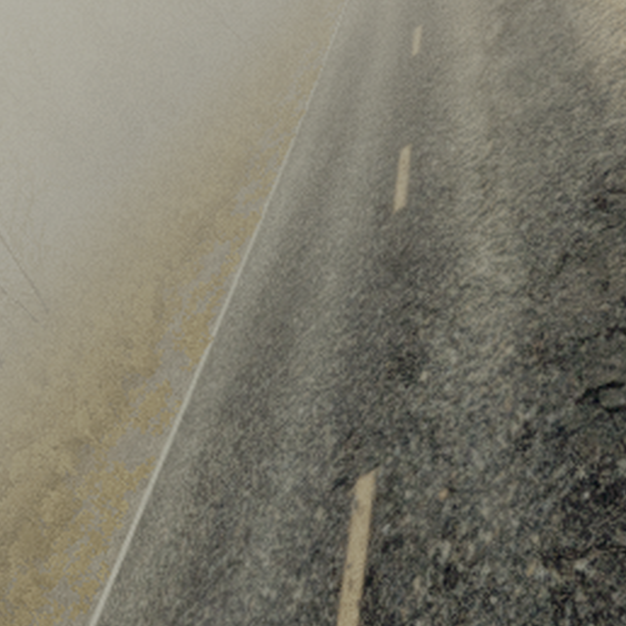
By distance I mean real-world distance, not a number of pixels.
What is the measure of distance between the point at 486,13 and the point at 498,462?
9.53 meters

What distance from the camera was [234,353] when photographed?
10.4 m

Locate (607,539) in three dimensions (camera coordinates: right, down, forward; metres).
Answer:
(1.43, 1.08, 4.60)

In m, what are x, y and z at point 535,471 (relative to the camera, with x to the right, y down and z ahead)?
(1.26, 0.87, 5.24)

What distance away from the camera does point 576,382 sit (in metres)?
5.53

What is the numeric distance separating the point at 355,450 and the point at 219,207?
1227cm

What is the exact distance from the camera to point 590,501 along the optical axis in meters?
4.83

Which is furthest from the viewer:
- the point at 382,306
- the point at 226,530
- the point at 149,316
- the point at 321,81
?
the point at 321,81

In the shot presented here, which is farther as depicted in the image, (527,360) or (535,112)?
(535,112)

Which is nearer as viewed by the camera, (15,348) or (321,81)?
(321,81)

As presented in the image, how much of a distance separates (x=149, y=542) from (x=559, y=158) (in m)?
5.57

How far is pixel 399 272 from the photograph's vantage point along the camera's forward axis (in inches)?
330

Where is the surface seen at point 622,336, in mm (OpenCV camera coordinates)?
(1915, 73, 5546)

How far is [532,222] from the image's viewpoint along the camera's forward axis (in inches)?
285

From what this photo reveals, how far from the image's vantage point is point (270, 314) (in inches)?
408

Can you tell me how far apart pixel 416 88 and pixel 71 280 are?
19.2 meters

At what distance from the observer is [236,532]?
7178 mm

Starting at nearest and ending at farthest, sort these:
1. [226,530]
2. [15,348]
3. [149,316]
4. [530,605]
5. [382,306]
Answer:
[530,605] → [226,530] → [382,306] → [149,316] → [15,348]

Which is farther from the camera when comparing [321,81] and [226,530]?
[321,81]

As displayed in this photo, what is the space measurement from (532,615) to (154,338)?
10722 millimetres

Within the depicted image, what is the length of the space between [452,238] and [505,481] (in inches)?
128

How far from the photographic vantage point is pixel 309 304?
955 cm

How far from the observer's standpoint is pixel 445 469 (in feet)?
19.1
